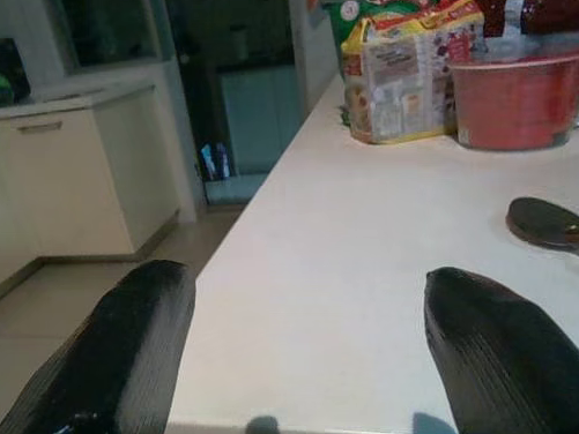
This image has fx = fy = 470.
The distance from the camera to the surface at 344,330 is 0.239 meters.
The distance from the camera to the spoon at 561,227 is 0.295 meters.
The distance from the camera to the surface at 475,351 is 0.077 meters.
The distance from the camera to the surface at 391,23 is 0.543 meters.
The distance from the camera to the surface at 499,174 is 0.418 meters.
